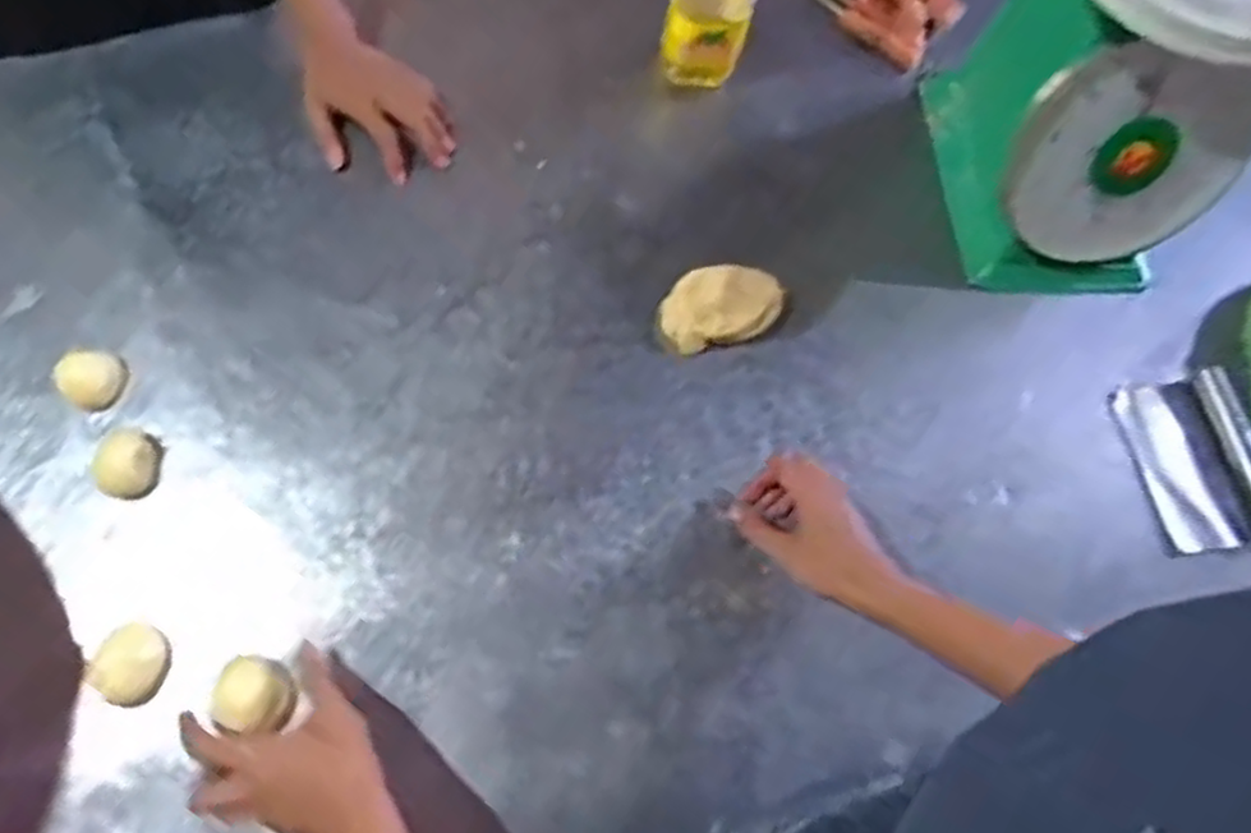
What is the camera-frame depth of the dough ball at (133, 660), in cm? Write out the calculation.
Edges: (157, 628), (103, 700)
True size parallel to the image plane: about 6.8 cm
Size in pixels = sqrt((157 - 103)^2 + (700 - 628)^2) = 90 px
Focal length: about 820 px
Distance from the camera = focal length * true size / size in pixels = 820 * 6.8 / 90 = 62.0 cm
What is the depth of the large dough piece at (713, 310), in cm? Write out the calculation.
Edges: (656, 324), (787, 292)
True size parallel to the image plane: about 12.0 cm
Size in pixels = sqrt((787 - 656)^2 + (324 - 292)^2) = 135 px
Distance from the camera = focal length * true size / size in pixels = 820 * 12.0 / 135 = 72.9 cm
